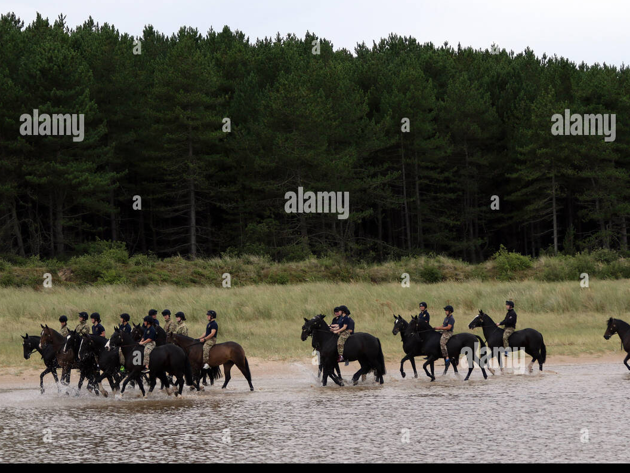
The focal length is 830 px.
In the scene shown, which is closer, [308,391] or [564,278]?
[308,391]

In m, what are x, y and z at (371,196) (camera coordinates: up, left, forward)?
(3.24, -4.58, 66.72)

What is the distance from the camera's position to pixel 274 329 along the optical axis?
31120 millimetres

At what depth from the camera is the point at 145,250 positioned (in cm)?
6773

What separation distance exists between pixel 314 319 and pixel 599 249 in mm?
38881

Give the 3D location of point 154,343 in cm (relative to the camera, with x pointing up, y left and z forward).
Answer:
(-244, 369, 1906)

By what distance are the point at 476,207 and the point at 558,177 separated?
784 centimetres

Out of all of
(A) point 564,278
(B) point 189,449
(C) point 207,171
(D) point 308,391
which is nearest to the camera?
(B) point 189,449

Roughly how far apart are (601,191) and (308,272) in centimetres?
3112

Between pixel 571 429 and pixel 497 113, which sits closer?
pixel 571 429

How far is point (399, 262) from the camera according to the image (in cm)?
5253

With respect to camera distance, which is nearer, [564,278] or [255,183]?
[564,278]

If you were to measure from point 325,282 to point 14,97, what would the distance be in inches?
960

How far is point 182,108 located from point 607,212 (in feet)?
113

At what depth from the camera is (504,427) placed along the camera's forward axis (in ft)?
45.8

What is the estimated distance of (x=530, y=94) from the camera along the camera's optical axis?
75126 mm

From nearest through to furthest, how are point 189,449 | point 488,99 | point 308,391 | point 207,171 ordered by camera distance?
1. point 189,449
2. point 308,391
3. point 207,171
4. point 488,99

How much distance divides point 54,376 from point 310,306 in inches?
631

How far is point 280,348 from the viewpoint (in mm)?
27246

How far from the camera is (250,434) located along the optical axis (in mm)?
13570

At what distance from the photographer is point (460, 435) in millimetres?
13313

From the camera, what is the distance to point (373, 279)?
158 ft

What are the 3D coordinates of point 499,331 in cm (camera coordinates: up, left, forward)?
(-257, -498, 2240)
